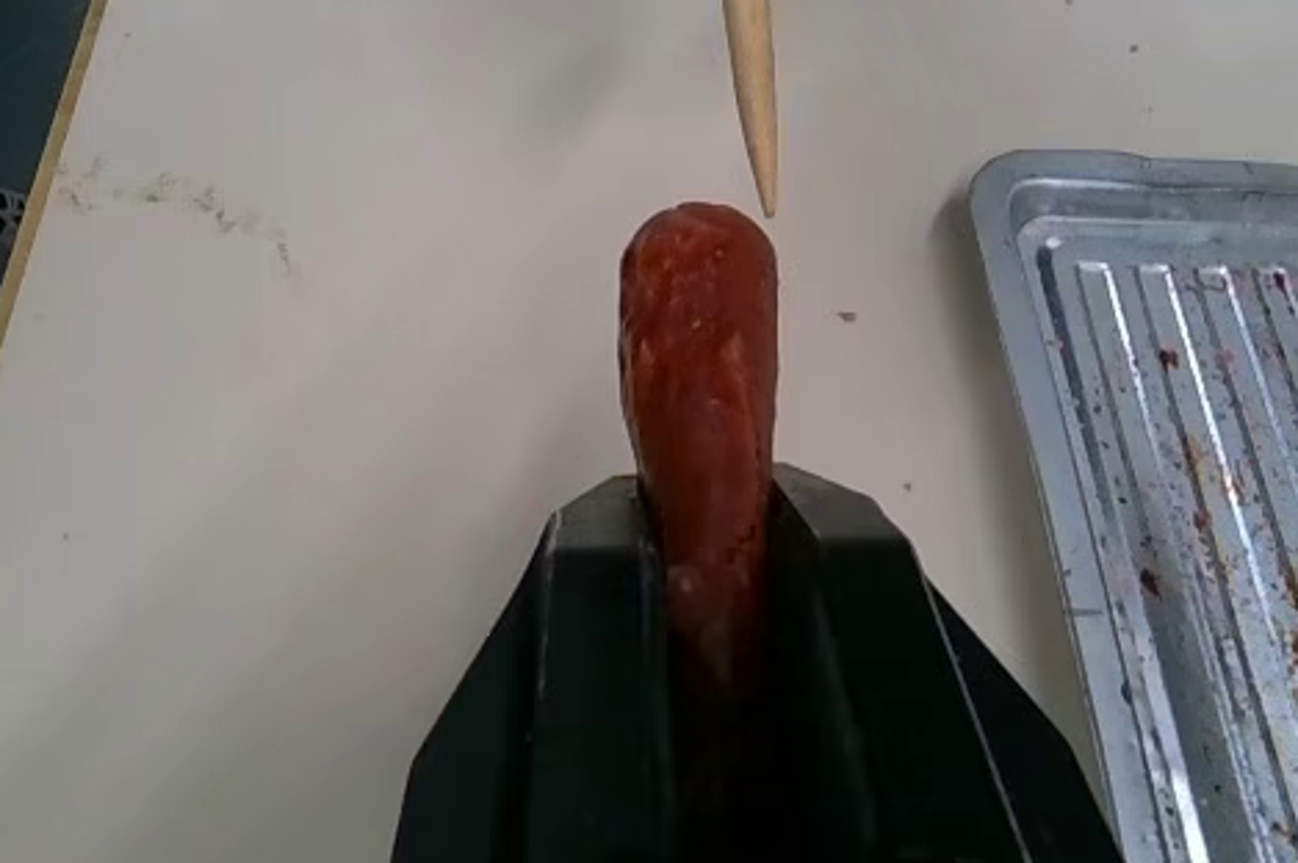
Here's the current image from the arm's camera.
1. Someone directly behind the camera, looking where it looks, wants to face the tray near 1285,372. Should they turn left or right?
Right.
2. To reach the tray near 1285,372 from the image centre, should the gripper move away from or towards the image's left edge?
Away from.
